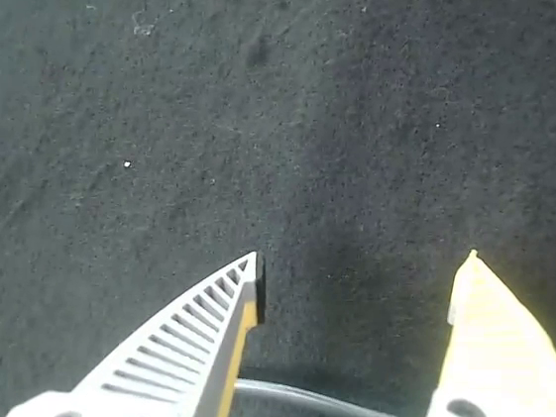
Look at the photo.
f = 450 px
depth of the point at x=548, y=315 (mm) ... 127
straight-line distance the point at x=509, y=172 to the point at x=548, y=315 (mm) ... 42
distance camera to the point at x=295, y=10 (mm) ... 160
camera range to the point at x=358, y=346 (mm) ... 139
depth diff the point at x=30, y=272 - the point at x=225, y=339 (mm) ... 75
